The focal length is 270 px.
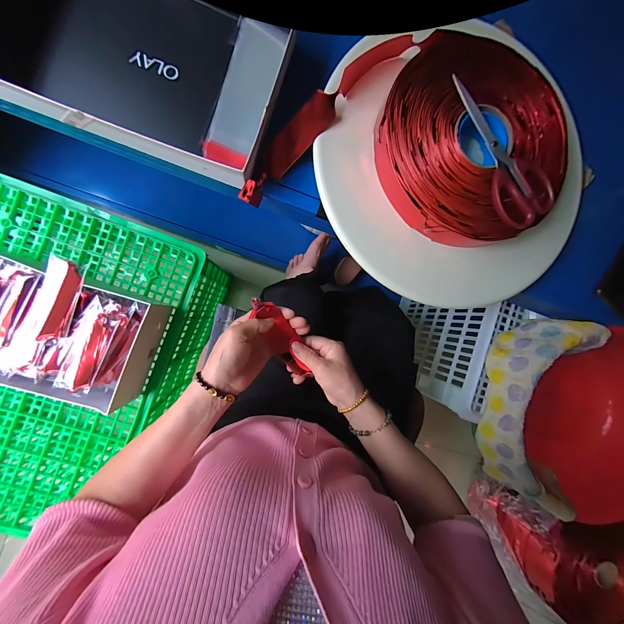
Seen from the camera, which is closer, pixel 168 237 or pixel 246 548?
pixel 246 548

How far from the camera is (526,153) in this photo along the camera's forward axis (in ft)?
1.177

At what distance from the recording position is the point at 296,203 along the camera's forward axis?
378 millimetres

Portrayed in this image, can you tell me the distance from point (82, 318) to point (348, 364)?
456 mm

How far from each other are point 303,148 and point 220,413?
1.152ft

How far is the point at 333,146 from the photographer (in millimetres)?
357

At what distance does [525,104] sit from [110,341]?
723 mm

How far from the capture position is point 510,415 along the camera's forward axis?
17.27 inches

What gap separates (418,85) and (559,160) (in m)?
0.217

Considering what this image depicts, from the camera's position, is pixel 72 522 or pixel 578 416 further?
pixel 578 416

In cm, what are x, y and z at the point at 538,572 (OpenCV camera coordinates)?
(68.5, 78.7, 81.9)

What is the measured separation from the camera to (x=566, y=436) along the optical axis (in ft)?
1.882

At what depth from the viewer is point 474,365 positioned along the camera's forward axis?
54.7cm

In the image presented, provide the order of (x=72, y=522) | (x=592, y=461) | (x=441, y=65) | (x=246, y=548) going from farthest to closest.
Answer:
(x=592, y=461), (x=441, y=65), (x=72, y=522), (x=246, y=548)

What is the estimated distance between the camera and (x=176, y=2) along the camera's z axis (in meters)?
0.360

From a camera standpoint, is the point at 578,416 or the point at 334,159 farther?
the point at 578,416

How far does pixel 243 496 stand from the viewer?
0.208 meters

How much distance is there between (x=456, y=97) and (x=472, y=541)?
0.505 meters

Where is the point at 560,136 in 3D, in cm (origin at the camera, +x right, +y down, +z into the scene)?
(33.5, -23.7, 36.6)

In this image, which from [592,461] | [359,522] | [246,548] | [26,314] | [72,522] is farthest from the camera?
[592,461]

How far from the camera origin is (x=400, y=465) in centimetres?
33.3

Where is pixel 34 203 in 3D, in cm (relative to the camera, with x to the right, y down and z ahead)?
(-54.7, -21.3, 53.6)

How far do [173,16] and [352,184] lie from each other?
32.9 centimetres
